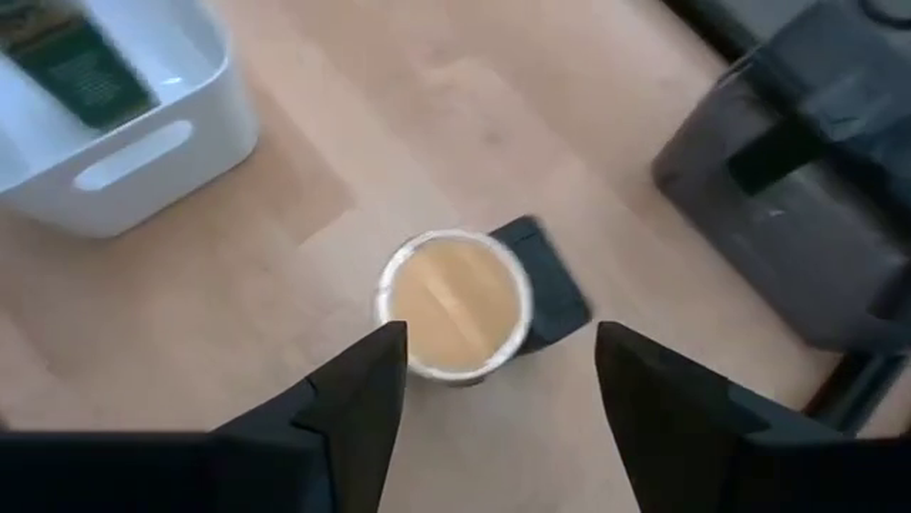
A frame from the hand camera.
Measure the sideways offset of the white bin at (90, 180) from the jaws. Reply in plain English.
Close to 0.190 meters left.
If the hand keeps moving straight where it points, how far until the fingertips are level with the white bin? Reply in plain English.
Roughly 0.127 meters ahead of the tips.
